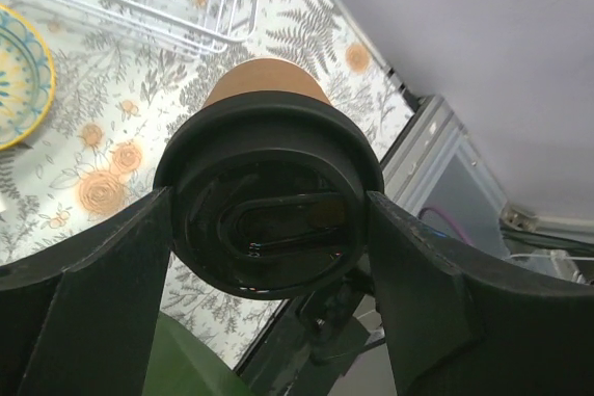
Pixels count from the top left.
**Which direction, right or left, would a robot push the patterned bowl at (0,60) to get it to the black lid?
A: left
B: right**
B

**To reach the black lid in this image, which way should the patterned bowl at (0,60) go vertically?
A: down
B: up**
A

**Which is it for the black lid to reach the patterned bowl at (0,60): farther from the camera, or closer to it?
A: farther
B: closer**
A

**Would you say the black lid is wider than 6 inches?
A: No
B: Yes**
A

